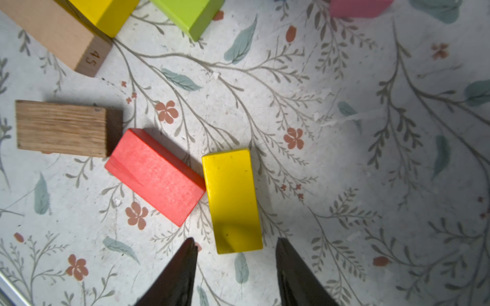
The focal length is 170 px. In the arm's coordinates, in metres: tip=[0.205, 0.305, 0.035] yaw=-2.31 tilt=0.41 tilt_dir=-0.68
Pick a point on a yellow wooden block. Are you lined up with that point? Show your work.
Yellow wooden block: at (232, 199)
Where the gripper would land: (239, 234)
Offset right in the image ~ -0.004 m
Offset up in the image ~ 0.022 m
Image right, in the arm's axes = (cos(yaw), sin(yaw)) = (cos(-2.31), sin(-2.31)) = (-0.674, -0.739)
Image up, in the arm's axes = (-sin(yaw), cos(yaw)) = (0.739, -0.674)
Move = offset right * image right + offset up * image up = -0.004 * (-0.674, -0.739) + 0.022 * (0.739, -0.674) = (0.019, -0.012) m
New position = tip + move = (0.205, 0.305) + (0.019, -0.012) = (0.224, 0.293) m
Distance to move = sqrt(0.019**2 + (-0.012)**2) = 0.022 m
Lined up (within 0.02 m)? 0.022 >= 0.02, so no
